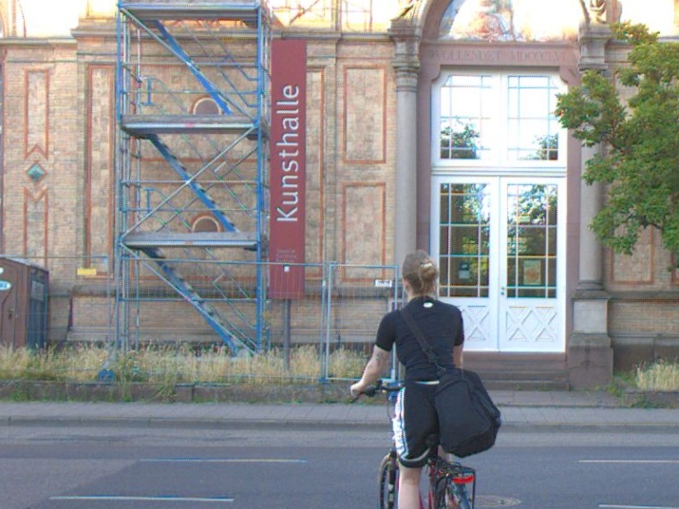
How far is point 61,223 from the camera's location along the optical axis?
102ft

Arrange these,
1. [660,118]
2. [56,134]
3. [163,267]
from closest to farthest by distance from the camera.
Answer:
1. [660,118]
2. [163,267]
3. [56,134]

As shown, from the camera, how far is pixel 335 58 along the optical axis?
29.9 meters

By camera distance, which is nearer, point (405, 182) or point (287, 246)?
point (287, 246)

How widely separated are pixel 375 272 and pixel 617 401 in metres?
6.38

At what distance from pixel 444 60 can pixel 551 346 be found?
5.66 meters

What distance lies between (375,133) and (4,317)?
304 inches

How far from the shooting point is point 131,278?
98.7ft

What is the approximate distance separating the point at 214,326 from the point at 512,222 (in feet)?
19.8

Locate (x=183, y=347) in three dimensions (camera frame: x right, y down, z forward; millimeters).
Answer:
(-2949, 1684, 29762)

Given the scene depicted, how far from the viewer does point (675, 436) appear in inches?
806

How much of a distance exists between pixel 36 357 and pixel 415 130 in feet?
26.7

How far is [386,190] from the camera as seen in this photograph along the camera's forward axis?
29.8m

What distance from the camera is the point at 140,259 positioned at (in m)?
26.1

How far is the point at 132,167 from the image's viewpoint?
30252 mm

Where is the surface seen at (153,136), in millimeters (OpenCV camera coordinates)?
(-3416, -2086, 29179)

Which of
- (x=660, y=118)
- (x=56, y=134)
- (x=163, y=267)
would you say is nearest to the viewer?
(x=660, y=118)

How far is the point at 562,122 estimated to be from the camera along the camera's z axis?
97.7 ft

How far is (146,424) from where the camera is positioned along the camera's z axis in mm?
22896

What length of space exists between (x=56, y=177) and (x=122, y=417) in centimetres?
933

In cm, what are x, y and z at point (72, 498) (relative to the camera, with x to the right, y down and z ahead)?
(-214, 188, 1270)

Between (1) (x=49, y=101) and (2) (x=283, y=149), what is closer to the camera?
(2) (x=283, y=149)

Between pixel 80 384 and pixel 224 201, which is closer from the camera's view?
pixel 80 384
